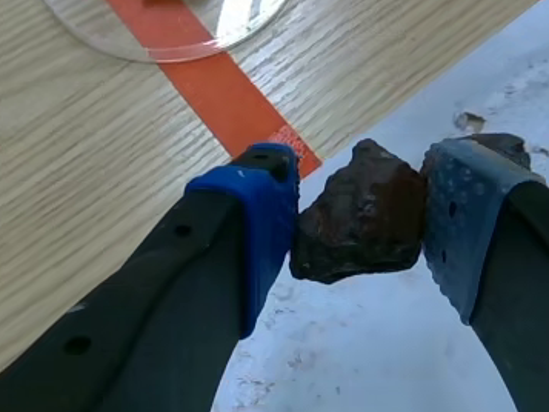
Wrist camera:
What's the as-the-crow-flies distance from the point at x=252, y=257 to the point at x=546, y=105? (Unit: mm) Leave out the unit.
120

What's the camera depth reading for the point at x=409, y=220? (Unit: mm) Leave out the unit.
127

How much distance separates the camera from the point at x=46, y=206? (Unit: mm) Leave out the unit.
177

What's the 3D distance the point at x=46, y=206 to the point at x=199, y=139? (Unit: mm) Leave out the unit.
48

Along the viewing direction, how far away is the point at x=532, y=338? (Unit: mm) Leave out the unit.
100

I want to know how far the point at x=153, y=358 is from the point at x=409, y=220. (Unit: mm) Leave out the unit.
66

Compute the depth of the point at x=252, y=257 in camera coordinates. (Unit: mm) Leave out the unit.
112

